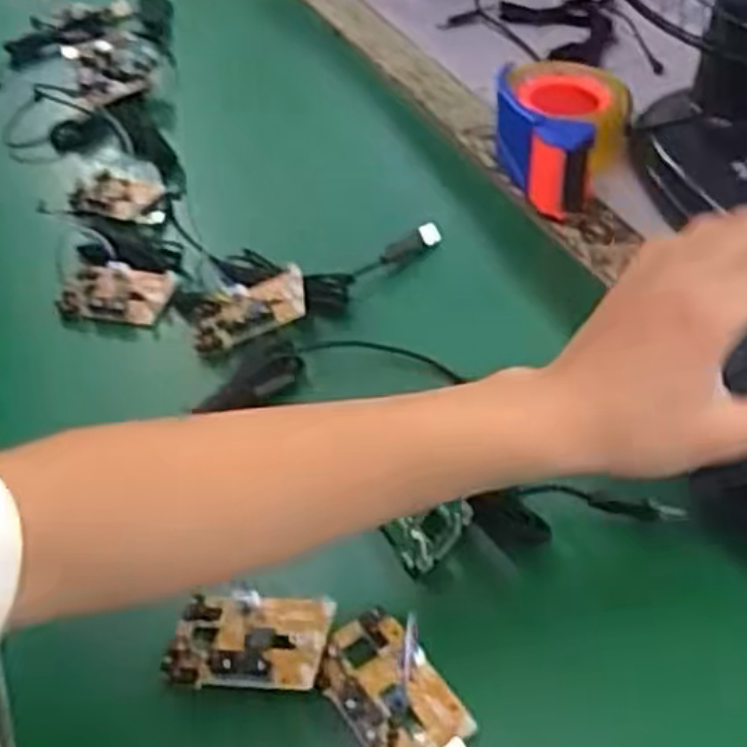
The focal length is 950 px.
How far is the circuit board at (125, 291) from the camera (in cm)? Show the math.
Edge pixels: (63, 286), (172, 301)
True size ~ 7.9 cm
Size in pixels = sqrt((172 - 63)**2 + (301 - 286)**2) = 110 px
Depth = focal length * true size / size in pixels = 950 * 7.9 / 110 = 68.2 cm
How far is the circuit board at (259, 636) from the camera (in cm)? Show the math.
Edge pixels: (172, 638), (328, 644)
True size ~ 7.4 cm
Size in pixels = sqrt((328 - 172)**2 + (644 - 638)**2) = 156 px
Depth = focal length * true size / size in pixels = 950 * 7.4 / 156 = 45.1 cm
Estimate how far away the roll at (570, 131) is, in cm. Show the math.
Edge pixels: (561, 63), (561, 222)
True size ~ 12.3 cm
Size in pixels = 222 - 63 = 159 px
Depth = focal length * true size / size in pixels = 950 * 12.3 / 159 = 73.5 cm
